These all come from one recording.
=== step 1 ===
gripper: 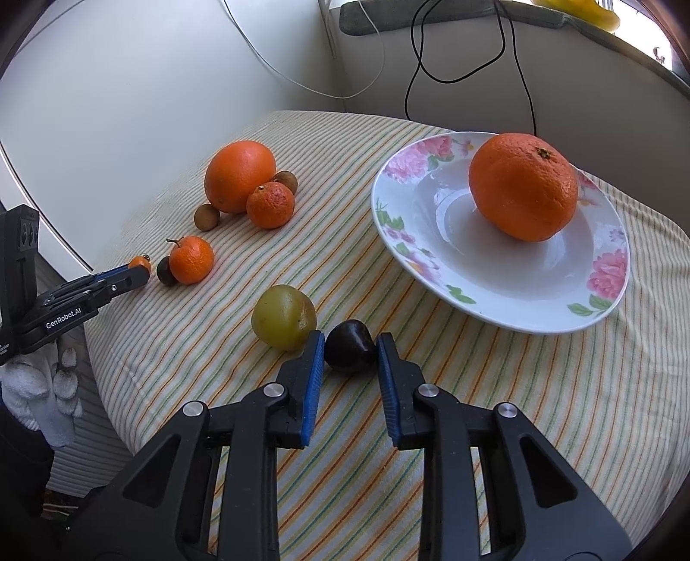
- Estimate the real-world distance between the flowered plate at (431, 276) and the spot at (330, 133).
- 0.256 m
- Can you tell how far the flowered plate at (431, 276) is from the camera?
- 0.116 m
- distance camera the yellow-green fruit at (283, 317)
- 0.120 m
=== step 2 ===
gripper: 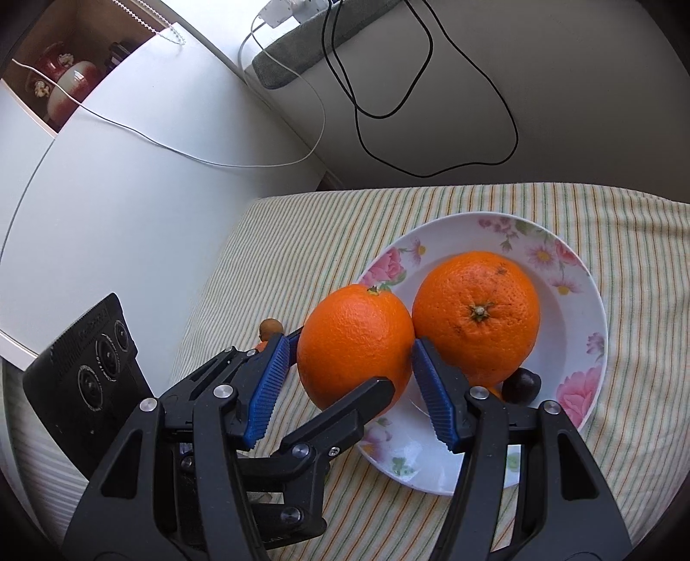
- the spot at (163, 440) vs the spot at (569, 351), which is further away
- The spot at (569, 351)
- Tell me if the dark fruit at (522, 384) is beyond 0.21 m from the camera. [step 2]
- No
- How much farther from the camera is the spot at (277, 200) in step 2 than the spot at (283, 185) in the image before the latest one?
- 0.196 m
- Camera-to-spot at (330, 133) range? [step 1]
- 0.295 m
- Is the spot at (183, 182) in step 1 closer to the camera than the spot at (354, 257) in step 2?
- No
